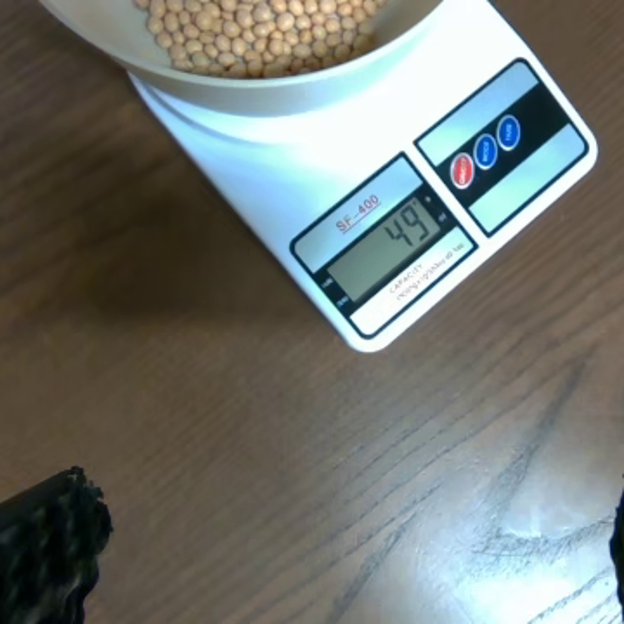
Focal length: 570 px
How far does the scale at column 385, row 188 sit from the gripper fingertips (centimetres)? 18.0
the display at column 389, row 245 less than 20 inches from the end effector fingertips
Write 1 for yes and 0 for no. 1
